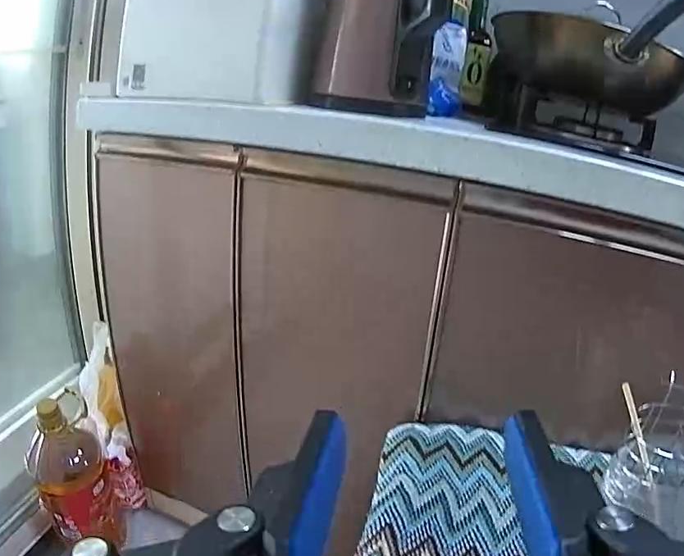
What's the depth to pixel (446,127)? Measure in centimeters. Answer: 51.3 centimeters.
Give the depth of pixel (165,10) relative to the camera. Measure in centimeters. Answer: 54.9 centimeters.
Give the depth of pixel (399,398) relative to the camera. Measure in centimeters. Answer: 60.8 centimeters.
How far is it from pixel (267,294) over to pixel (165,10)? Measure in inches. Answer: 15.4 inches.
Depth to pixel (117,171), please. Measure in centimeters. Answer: 65.5 centimeters.
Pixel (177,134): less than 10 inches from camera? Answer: No.
